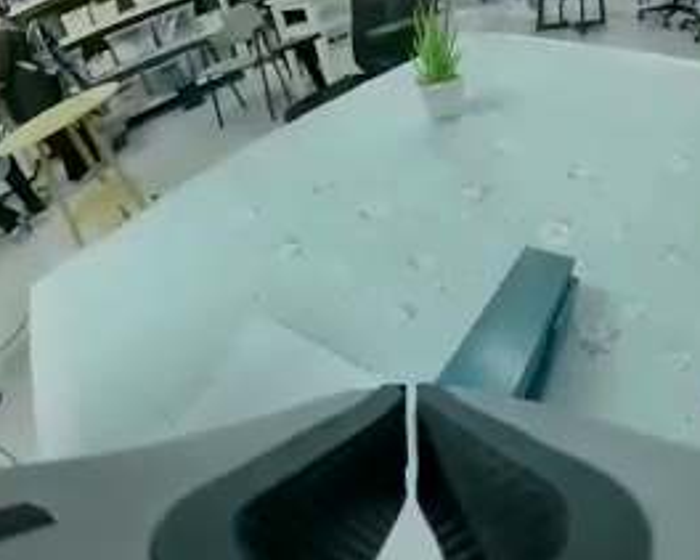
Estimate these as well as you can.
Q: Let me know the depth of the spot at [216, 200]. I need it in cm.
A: approximately 42 cm
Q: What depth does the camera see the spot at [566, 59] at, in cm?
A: approximately 46 cm
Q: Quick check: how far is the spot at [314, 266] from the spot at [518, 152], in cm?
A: approximately 22 cm
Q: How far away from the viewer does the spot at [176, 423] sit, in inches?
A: approximately 10 in
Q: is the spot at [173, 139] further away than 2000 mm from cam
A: yes
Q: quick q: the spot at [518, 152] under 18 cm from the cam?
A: no
